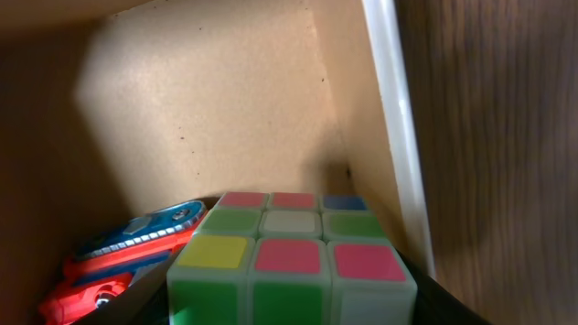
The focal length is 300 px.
(1) How far from the camera would you say point (159, 95) is? Round it. Tell me briefly.
Solution: Depth: 17 cm.
(2) Locate the colour cube with one point.
Solution: (291, 258)
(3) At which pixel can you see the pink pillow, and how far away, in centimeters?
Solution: No pink pillow in view, so I can't say.
(4) Please estimate how far point (326, 206) lies from point (307, 74). Round it. Tell me briefly.
Solution: Approximately 9 cm.
